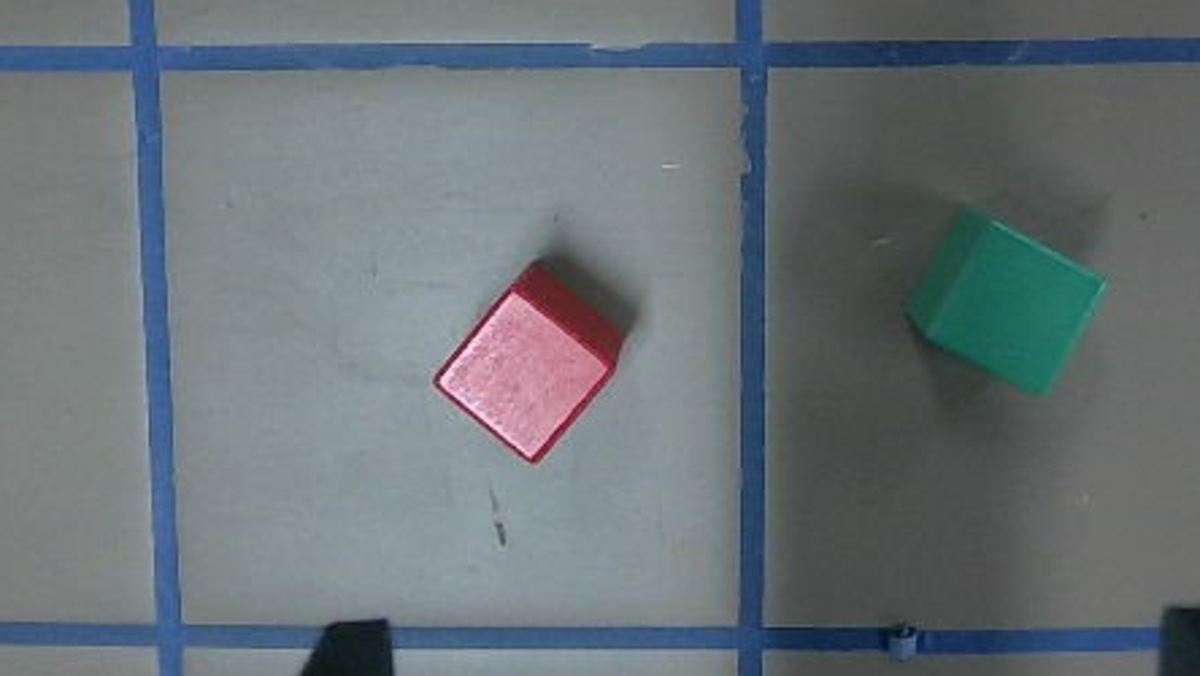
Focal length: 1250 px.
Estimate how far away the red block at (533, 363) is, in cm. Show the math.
True size ≈ 6.0 cm
Edge pixels: (484, 423), (584, 302)
Size in pixels = √((584 − 484)² + (423 − 302)²) = 157 px
Distance from the camera = focal length × true size / size in pixels = 1250 × 6.0 / 157 = 47.8 cm
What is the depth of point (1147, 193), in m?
0.493
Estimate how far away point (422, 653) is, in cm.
51.9
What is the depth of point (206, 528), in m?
0.515
